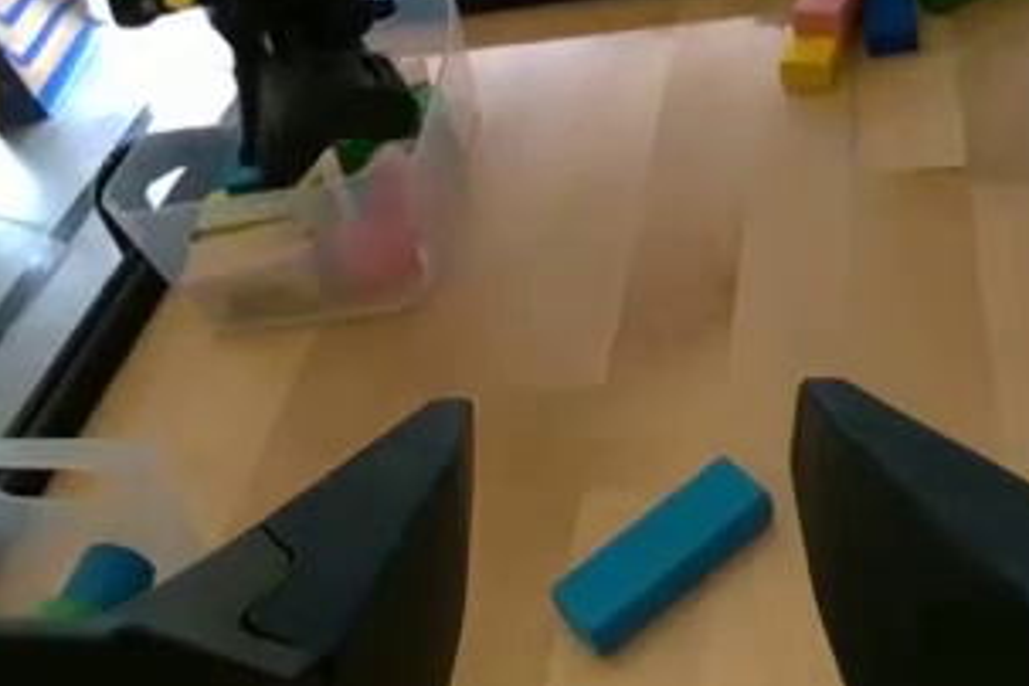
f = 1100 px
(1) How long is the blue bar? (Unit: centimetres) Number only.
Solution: 7.6
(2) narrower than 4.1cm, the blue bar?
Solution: yes
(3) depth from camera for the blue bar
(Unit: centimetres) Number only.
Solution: 35.1
